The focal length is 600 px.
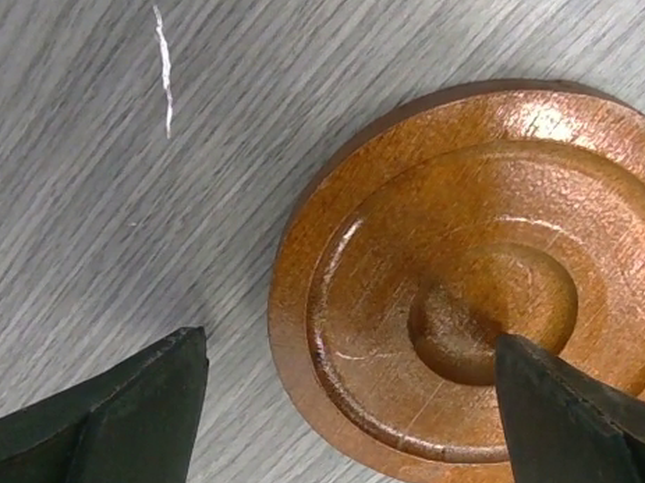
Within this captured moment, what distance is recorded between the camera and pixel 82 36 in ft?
0.411

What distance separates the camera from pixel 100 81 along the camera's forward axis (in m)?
0.129

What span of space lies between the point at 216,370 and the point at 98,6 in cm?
9.0

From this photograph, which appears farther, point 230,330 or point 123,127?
point 230,330

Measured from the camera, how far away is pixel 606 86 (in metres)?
0.126

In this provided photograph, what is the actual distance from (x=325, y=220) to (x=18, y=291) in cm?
7.9

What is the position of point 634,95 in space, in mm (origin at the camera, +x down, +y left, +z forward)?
(-31, -67, 126)

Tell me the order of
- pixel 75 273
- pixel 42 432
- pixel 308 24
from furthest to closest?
pixel 75 273 > pixel 308 24 > pixel 42 432

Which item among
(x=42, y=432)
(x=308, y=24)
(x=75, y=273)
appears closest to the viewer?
(x=42, y=432)

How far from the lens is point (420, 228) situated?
0.135 metres

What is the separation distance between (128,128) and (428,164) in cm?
6.5

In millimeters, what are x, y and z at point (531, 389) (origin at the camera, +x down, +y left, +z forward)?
(29, -41, 114)

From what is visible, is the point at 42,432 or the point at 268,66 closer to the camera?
the point at 42,432

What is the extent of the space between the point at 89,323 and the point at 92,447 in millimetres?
73

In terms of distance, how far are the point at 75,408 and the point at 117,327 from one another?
2.46 inches

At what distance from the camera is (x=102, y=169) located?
0.137m

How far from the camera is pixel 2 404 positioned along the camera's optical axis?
167 mm

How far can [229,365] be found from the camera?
0.523 ft

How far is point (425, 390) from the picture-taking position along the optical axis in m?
0.152

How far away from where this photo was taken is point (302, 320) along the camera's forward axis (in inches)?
5.69

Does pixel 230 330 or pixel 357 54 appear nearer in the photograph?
pixel 357 54

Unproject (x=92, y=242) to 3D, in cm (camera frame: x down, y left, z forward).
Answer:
(0.0, 5.4, 14.5)

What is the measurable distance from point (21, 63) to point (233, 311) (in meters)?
0.071
